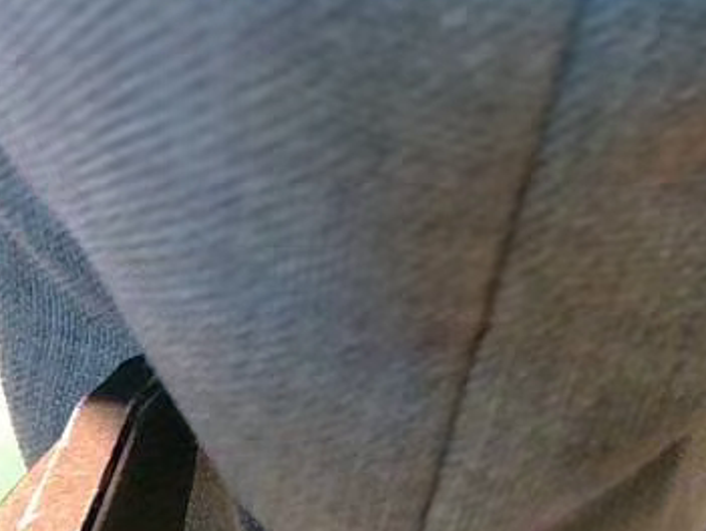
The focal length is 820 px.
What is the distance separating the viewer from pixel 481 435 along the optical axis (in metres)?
0.062

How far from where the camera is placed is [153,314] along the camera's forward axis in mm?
68

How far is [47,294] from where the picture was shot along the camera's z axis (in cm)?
10.1

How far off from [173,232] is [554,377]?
31 mm

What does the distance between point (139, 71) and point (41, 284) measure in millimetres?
50

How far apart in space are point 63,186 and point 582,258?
41 millimetres

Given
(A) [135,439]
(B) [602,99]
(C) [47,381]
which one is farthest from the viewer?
(C) [47,381]

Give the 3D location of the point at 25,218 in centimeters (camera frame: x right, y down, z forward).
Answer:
(-3.4, -0.5, 8.7)

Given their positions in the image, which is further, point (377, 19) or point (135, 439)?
point (135, 439)

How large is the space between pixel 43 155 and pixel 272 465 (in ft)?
0.105

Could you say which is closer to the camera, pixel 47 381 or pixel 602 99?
pixel 602 99

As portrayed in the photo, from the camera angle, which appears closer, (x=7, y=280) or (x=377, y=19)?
(x=377, y=19)

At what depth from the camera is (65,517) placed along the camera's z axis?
71 mm

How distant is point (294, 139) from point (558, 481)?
3.6 centimetres

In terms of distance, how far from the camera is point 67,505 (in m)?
0.072

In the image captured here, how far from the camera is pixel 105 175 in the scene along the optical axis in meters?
0.063

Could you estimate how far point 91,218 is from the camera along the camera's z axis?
6.6 cm

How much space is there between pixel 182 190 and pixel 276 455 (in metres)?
0.025

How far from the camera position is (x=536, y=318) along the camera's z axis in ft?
0.190

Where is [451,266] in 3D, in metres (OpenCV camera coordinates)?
(0.007, 0.000, 0.057)

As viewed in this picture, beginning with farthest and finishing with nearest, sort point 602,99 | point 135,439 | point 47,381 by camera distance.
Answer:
point 47,381
point 135,439
point 602,99

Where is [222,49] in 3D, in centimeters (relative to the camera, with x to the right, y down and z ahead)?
(-0.9, -1.5, 5.6)

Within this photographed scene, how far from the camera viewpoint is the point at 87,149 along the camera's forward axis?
0.063 m
